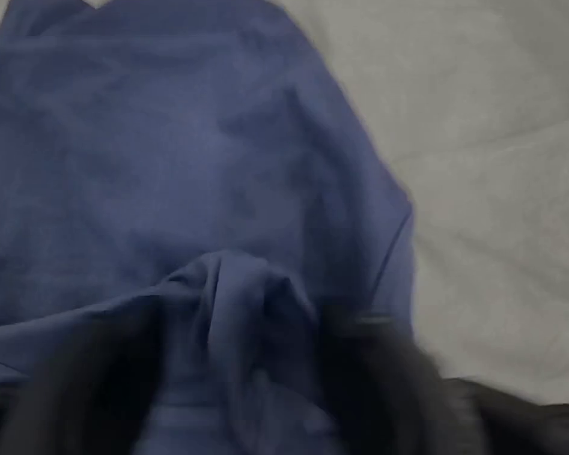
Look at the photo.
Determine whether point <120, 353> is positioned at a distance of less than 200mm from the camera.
yes

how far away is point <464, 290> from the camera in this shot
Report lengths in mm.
~151mm

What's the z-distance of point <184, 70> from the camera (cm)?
~16.9cm

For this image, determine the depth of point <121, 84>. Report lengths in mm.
~161mm

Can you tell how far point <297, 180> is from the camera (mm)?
~150mm

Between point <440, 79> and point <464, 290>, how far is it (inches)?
~5.4in

